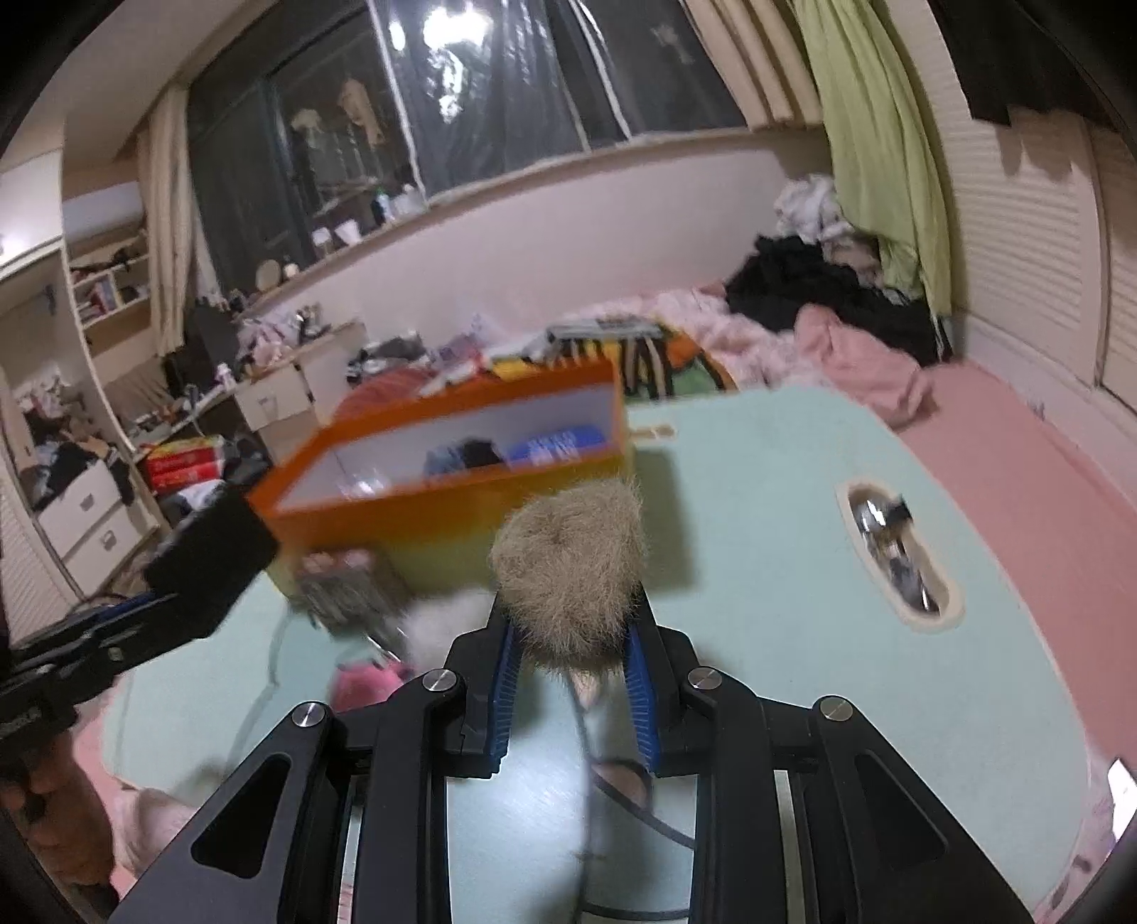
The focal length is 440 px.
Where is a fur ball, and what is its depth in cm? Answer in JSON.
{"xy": [566, 559], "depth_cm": 11.0}
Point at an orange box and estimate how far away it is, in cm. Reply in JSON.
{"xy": [364, 441], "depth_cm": 32.0}
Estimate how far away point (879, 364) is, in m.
0.572
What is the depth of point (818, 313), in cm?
70.5
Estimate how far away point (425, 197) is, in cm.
128.6
